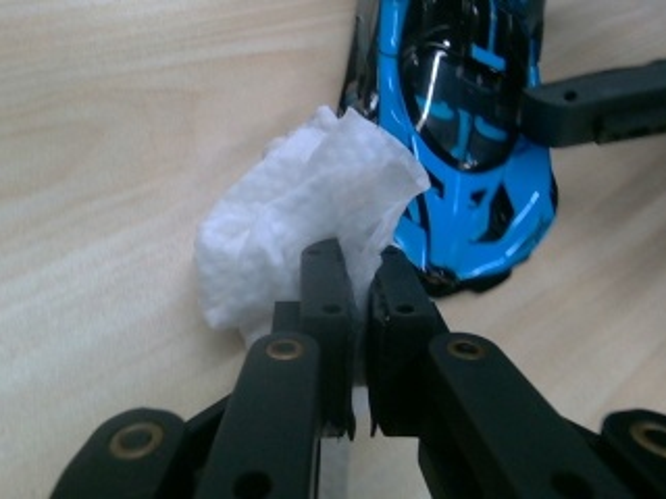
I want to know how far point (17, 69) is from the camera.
about 11.9 cm
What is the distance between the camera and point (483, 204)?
about 13.2 cm
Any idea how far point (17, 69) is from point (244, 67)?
about 6.5 cm
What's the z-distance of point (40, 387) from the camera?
about 9.9 cm
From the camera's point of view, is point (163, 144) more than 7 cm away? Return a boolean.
true
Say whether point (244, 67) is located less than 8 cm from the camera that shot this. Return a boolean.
false
